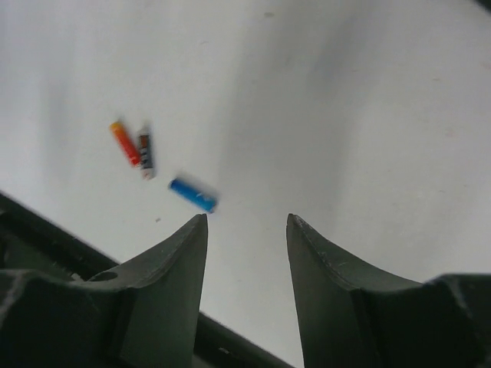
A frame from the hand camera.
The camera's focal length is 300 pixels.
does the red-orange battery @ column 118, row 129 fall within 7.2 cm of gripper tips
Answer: no
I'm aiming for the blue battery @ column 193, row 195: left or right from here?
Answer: left
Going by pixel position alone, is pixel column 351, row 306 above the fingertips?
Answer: no
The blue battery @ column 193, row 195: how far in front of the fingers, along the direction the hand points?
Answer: 0.070 m
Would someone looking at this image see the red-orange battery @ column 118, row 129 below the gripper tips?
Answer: no
